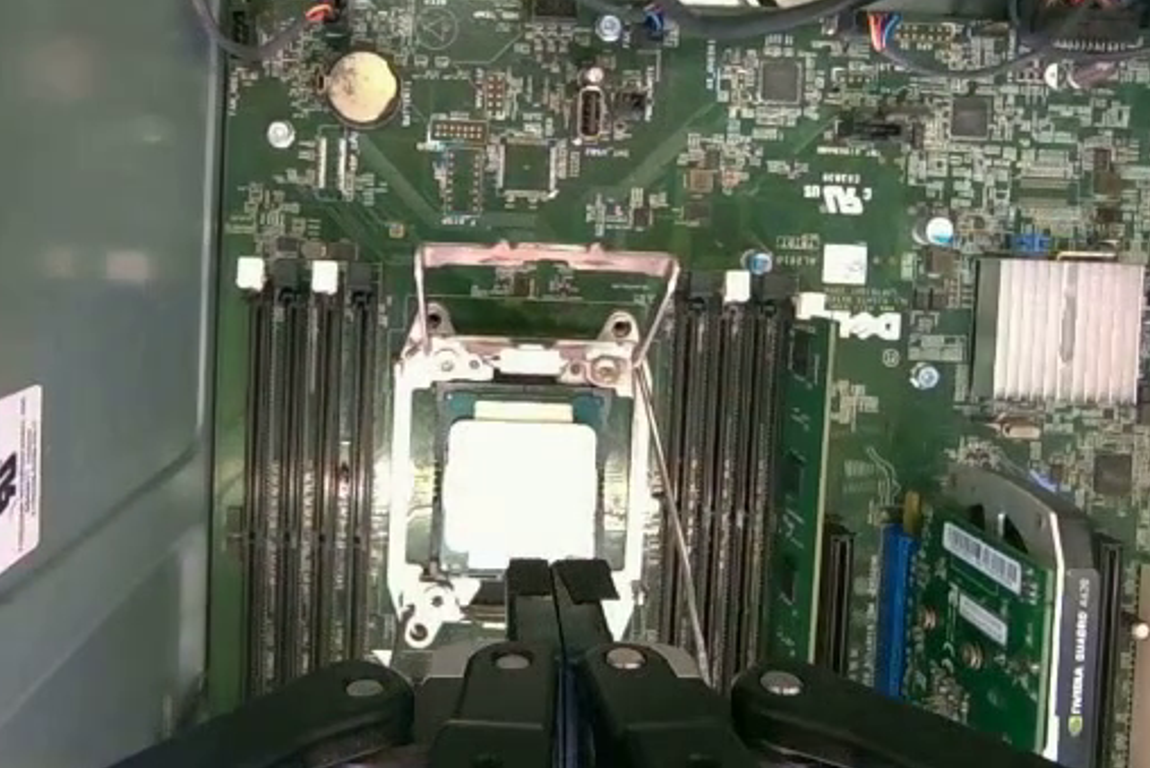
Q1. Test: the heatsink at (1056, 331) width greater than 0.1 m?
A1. no

